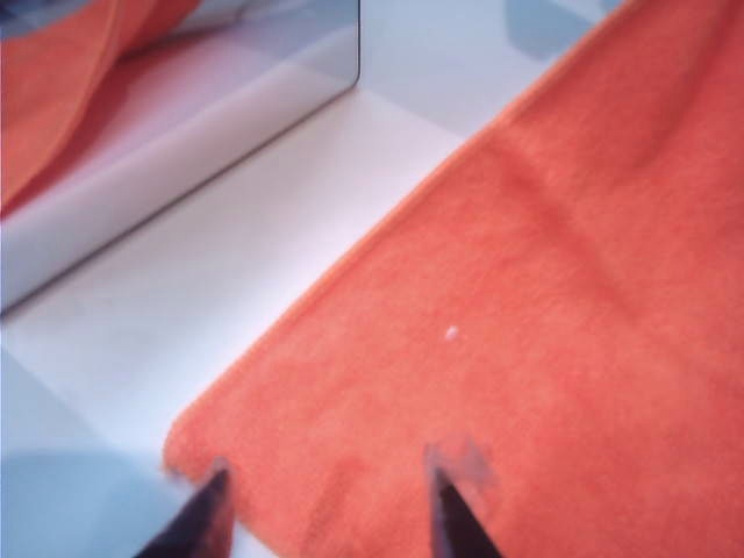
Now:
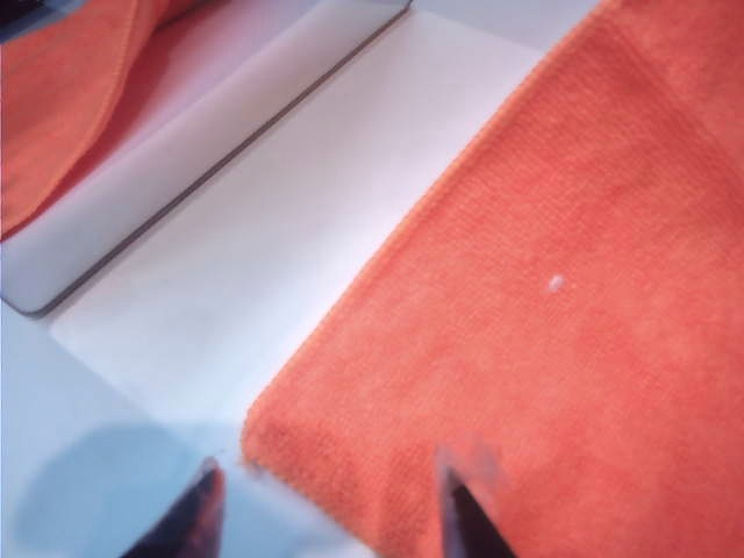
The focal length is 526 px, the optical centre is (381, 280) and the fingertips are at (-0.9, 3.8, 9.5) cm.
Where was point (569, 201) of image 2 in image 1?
[466, 267]
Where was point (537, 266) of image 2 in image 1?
[437, 318]
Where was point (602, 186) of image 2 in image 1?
[493, 258]
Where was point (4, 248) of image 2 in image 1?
out of view
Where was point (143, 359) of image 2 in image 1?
[82, 371]
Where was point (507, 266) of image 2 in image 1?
[412, 315]
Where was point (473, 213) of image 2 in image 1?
[388, 269]
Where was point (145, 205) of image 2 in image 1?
[99, 233]
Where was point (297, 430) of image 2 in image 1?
[215, 442]
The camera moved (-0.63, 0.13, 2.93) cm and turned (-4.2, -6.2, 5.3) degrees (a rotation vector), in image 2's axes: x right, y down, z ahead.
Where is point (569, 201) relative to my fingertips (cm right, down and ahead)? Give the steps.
Same point in image 1: (466, 267)
Lens distortion: small
With the camera's turn undone = (466, 267) rotated by (4.2, 6.2, -5.3) degrees = (523, 217)
Shift in x = 523 - 569 = -46 px
Pixels from centre = 523 - 381 = 142 px
Depth = (focal length × move right - pixels from centre × move ahead) / shift = (526 × (-0.63) - 142 × 2.93) / (-46) = (-331.38 - 416.06) / (-46) = -747.44 / (-46) = 16.2 cm
Right of the camera = (x - centre x) × depth / focal length = (569 - 381) × 16.2 / 526 = 5.8 cm
Down from the camera = (y - centre y) × depth / focal length = (201 - 280) × 16.2 / 526 = -2.4 cm
Offset = (right, down, depth) - fingertips = (5.8, -2.4, 16.2) - (-0.9, 3.8, 9.5) = (6.7, -6.2, 6.7) cm
Is that point where the fingertips would close? no
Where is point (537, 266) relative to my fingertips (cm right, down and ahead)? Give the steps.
Same point in image 1: (437, 318)
Lens distortion: small
With the camera's turn undone = (437, 318) rotated by (4.2, 6.2, -5.3) degrees = (497, 272)
Shift in x = 497 - 537 = -40 px
Pixels from centre = 497 - 381 = 116 px
Depth = (focal length × move right - pixels from centre × move ahead) / shift = (526 × (-0.63) - 116 × 2.93) / (-40) = (-331.38 - 339.88) / (-40) = -671.26 / (-40) = 16.8 cm
Right of the camera = (x - centre x) × depth / focal length = (537 - 381) × 16.8 / 526 = 5.0 cm
Down from the camera = (y - centre y) × depth / focal length = (266 - 280) × 16.8 / 526 = -0.4 cm
Offset = (right, down, depth) - fingertips = (5.0, -0.4, 16.8) - (-0.9, 3.8, 9.5) = (5.9, -4.2, 7.3) cm
Is that point where the fingertips would close? no
